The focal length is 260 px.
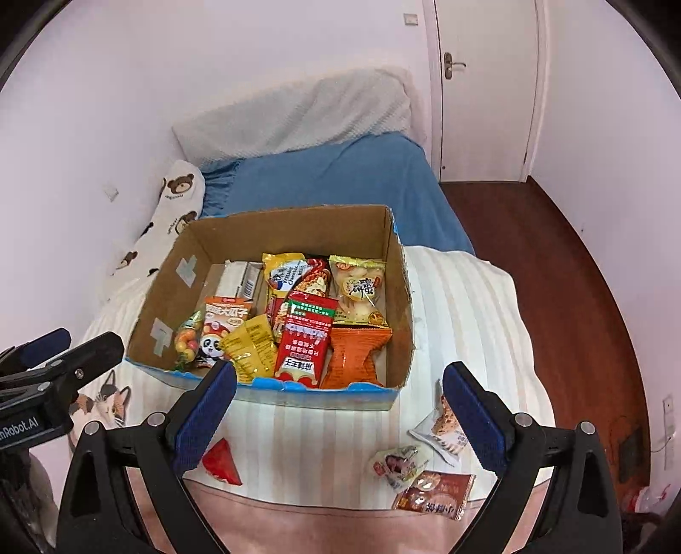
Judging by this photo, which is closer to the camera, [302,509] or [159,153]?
[302,509]

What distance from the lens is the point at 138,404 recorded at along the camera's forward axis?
30.9 centimetres

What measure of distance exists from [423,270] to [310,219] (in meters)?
0.203

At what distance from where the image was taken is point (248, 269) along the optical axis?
40.8 cm

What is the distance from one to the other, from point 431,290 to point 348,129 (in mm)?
1394

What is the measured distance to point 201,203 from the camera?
125.6 cm

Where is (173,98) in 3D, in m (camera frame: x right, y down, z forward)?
(-1.076, -1.236, 1.130)

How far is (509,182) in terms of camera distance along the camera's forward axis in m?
1.679

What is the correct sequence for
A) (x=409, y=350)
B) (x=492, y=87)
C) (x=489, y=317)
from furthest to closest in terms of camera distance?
(x=492, y=87), (x=489, y=317), (x=409, y=350)

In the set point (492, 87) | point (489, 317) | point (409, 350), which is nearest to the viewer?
point (409, 350)

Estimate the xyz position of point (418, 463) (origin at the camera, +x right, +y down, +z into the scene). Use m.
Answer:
(0.096, 0.211, 0.252)

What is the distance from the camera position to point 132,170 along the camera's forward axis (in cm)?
101.3

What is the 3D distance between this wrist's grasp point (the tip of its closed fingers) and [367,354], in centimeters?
16.9

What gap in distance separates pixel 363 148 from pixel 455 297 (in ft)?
4.006

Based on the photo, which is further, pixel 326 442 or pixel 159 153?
pixel 159 153

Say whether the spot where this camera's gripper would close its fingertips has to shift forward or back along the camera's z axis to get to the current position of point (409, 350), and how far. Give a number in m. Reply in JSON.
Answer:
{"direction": "forward", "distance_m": 0.102}

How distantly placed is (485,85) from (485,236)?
3.431ft

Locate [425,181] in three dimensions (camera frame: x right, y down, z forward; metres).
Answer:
(0.385, -0.461, 1.042)

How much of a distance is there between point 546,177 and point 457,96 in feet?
3.125

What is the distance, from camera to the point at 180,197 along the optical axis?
119.8 cm

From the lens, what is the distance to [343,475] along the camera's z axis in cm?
25.6

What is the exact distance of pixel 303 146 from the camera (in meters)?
1.473

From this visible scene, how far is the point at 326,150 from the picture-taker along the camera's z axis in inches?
54.17

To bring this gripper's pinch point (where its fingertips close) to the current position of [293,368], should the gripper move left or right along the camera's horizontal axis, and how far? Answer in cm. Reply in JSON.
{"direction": "left", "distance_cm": 5.4}

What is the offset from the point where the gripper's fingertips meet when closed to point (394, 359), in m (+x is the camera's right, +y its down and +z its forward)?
(0.063, 0.045, 0.155)

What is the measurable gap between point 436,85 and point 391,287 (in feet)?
5.290

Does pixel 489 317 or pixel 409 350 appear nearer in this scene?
pixel 409 350
